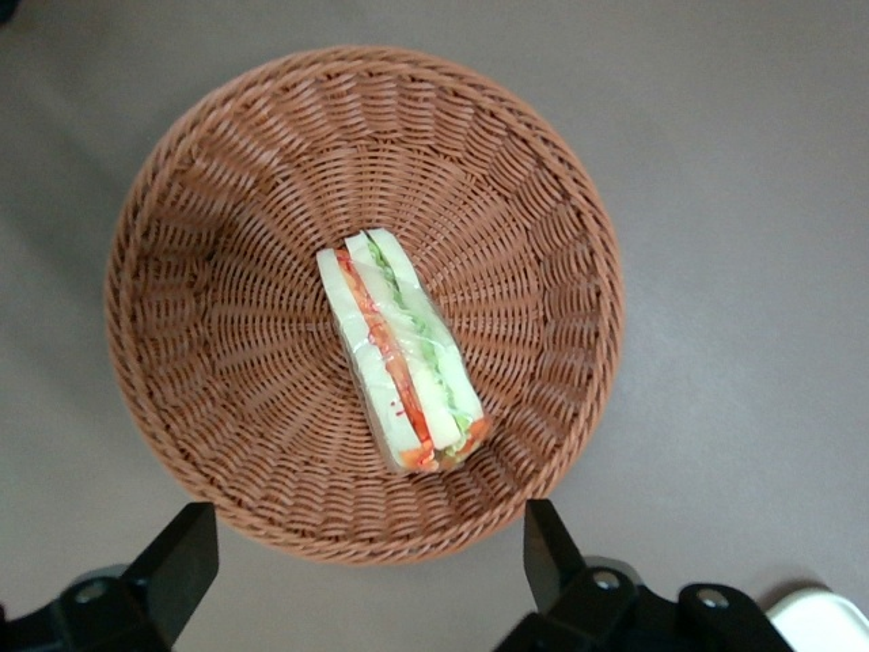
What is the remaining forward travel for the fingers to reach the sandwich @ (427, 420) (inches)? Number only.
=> 2.7
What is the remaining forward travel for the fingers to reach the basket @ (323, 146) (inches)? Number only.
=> 7.3
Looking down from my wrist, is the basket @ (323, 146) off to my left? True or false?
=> True.
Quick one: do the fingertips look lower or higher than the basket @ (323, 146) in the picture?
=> Lower.
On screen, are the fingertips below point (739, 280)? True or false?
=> True.
